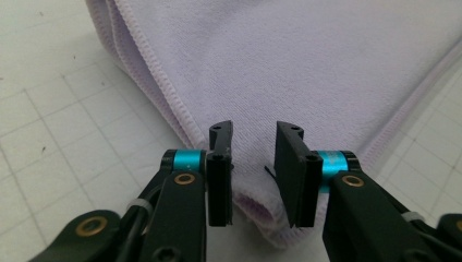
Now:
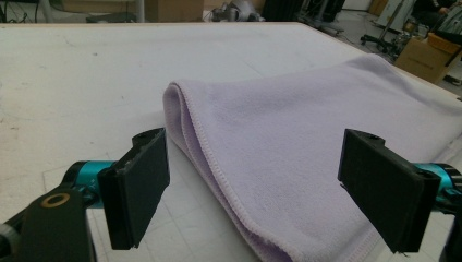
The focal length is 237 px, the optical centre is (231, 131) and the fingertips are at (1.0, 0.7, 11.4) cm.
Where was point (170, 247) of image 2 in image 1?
[120, 194]
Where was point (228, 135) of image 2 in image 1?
[186, 47]
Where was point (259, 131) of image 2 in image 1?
[230, 38]
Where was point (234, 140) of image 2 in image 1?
[196, 52]
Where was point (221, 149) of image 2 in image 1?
[179, 68]
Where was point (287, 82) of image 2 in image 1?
out of view
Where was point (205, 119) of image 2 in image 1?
[150, 28]
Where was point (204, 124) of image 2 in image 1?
[150, 36]
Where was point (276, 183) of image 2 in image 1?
[254, 104]
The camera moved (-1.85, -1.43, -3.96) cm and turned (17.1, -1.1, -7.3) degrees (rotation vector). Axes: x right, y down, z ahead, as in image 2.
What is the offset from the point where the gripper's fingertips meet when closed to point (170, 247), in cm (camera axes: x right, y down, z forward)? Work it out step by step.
Match in image 1: (120, 194)
Lens distortion: small
Corrected for the turn = (120, 194) rotated by (-17.1, 1.1, 7.3) degrees = (99, 260)
Disparity in x = 99 - 170 = -71 px
Pixels from centre = 99 - 231 = -132 px
Depth = (focal length × move right - pixels from centre × move ahead) / disparity = (237 × (-1.85) - (-132) × (-3.96)) / (-71) = (-438.45 - 522.72) / (-71) = -961.17 / (-71) = 13.5 cm
Right of the camera = (x - centre x) × depth / focal length = (170 - 231) × 13.5 / 237 = -3.5 cm
Down from the camera = (y - centre y) × depth / focal length = (247 - 131) × 13.5 / 237 = 6.6 cm
Offset = (right, down, depth) - fingertips = (-3.5, 6.6, 13.5) - (1.0, 0.7, 11.4) = (-4.5, 5.9, 2.1) cm
Is that point where the fingertips would close? no
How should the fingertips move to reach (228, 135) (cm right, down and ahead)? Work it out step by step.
Match in image 1: (186, 47)
Lens distortion: small
Corrected for the turn = (186, 47) rotated by (-17.1, 1.1, 7.3) degrees = (199, 117)
Disparity in x = 199 - 228 = -29 px
Pixels from centre = 199 - 231 = -32 px
Depth = (focal length × move right - pixels from centre × move ahead) / disparity = (237 × (-1.85) - (-32) × (-3.96)) / (-29) = (-438.45 - 126.72) / (-29) = -565.17 / (-29) = 19.5 cm
Right of the camera = (x - centre x) × depth / focal length = (228 - 231) × 19.5 / 237 = -0.2 cm
Down from the camera = (y - centre y) × depth / focal length = (135 - 131) × 19.5 / 237 = 0.3 cm
Offset = (right, down, depth) - fingertips = (-0.2, 0.3, 19.5) - (1.0, 0.7, 11.4) = (-1.2, -0.4, 8.1) cm
Is that point where the fingertips would close? no
